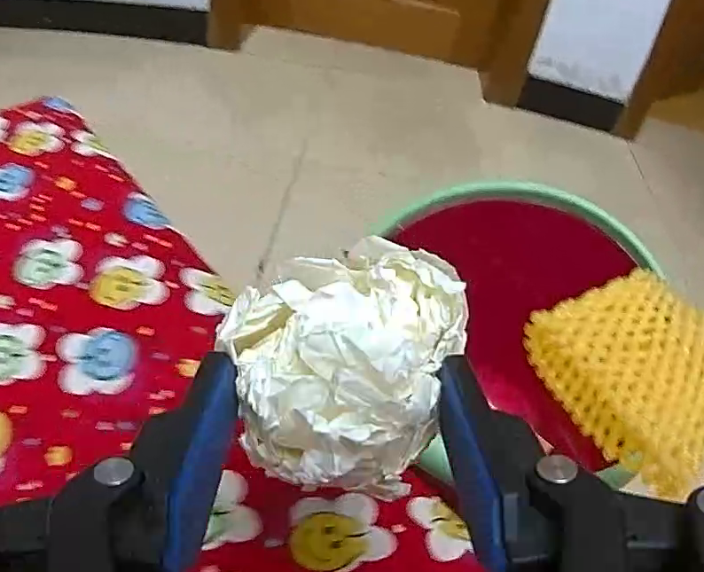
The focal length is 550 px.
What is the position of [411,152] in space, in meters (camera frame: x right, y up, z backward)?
(0.152, 0.335, -1.347)

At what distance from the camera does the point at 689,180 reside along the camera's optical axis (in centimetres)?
151.5

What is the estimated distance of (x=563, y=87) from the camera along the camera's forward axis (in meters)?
1.505

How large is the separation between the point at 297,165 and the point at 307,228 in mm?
213

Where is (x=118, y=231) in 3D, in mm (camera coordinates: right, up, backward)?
(-132, 29, -289)

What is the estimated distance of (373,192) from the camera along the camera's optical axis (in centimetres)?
122.7

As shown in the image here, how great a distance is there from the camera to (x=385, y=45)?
5.550ft

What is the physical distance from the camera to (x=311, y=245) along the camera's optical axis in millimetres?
1089

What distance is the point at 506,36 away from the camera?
1428mm

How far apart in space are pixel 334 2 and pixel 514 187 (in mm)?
1470

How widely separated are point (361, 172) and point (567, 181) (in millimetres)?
574

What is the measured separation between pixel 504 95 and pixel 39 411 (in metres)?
1.611

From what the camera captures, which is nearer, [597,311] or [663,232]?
[597,311]

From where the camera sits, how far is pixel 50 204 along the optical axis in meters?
0.295

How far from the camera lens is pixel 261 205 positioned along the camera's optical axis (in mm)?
1141

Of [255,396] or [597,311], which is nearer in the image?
[255,396]

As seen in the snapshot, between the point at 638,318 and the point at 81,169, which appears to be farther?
the point at 81,169

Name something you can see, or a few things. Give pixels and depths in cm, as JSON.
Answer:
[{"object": "crumpled paper ball", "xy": [346, 364], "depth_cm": 10.6}, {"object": "red bin", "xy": [514, 207], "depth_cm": 41.0}]
